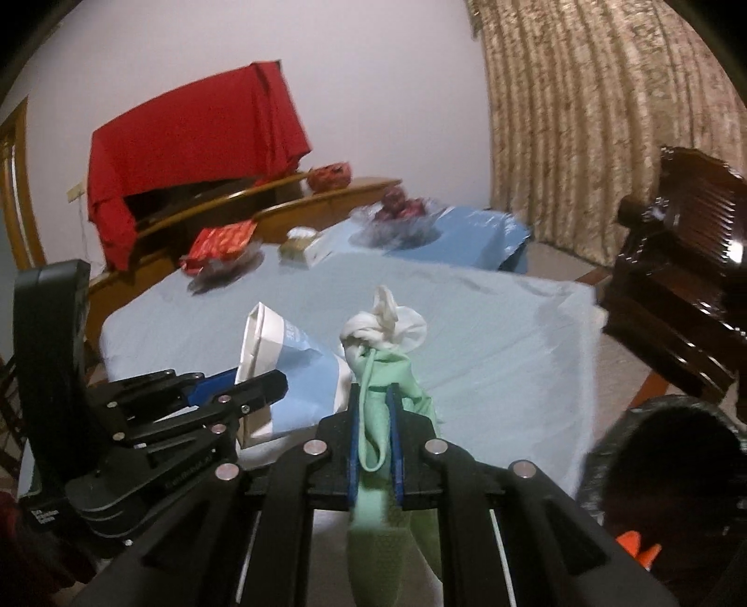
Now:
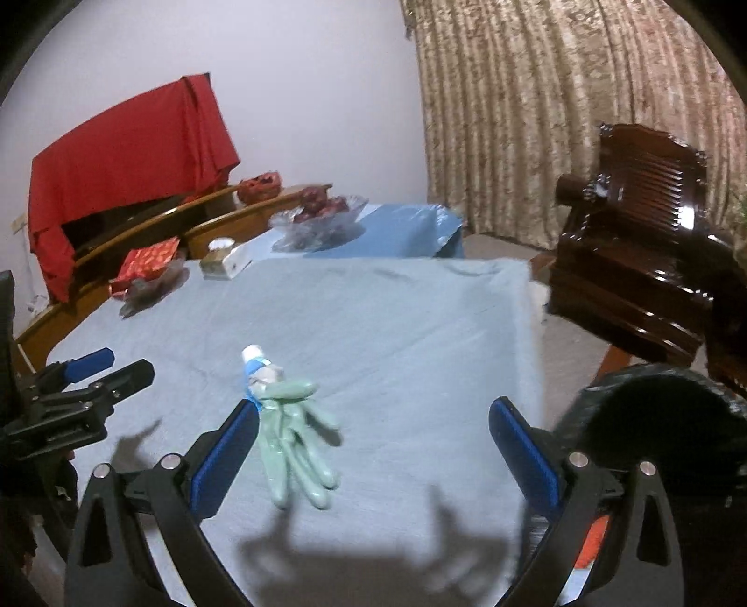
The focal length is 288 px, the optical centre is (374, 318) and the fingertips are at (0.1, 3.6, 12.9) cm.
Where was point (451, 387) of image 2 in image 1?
[524, 394]
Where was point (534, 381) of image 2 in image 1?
[591, 396]
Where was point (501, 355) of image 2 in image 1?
[567, 371]
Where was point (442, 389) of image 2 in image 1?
[517, 395]
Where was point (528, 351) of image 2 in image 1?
[588, 371]
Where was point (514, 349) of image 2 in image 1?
[578, 367]
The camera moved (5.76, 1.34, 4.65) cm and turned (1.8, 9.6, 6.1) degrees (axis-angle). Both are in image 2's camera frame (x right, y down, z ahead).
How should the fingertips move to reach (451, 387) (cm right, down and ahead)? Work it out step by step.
In image 1: (524, 394)
Lens distortion: too large to triangulate
Depth by eye ≈ 26.5 cm
Right of the camera ≈ 7.5 cm
Down from the camera ≈ 6.7 cm
From the fingertips = (right, down, depth) − fingertips = (7.5, 6.7, 26.5) − (0.1, 3.6, 12.9) = (7.4, 3.1, 13.6) cm
Between the fingers? no
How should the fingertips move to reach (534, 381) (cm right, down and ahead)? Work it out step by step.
In image 1: (591, 396)
Lens distortion: too large to triangulate
Depth by eye ≈ 22.6 cm
Right of the camera ≈ 14.4 cm
Down from the camera ≈ 5.6 cm
From the fingertips = (right, down, depth) − fingertips = (14.4, 5.6, 22.6) − (0.1, 3.6, 12.9) = (14.3, 2.0, 9.7) cm
Between the fingers? no
